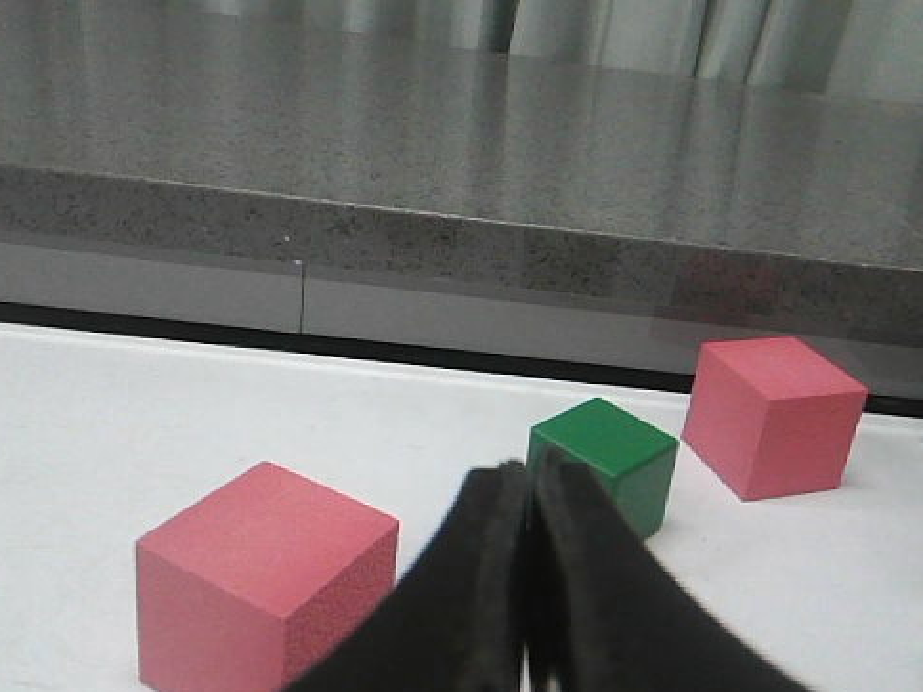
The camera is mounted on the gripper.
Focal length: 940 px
For the pink cube at (268, 570) to have a larger x coordinate than the green cube at (629, 452), which way must the x-axis increase across the image: right or left?
=> left
Which way, left or right, should the pink cube at (268, 570) be pushed, as seen from the camera, to bring it to the middle of the picture?
=> right
If you slide a sheet of paper down over the printed photo from its top edge, which of the pink cube at (268, 570) or the green cube at (629, 452) gets hidden first?
=> the green cube
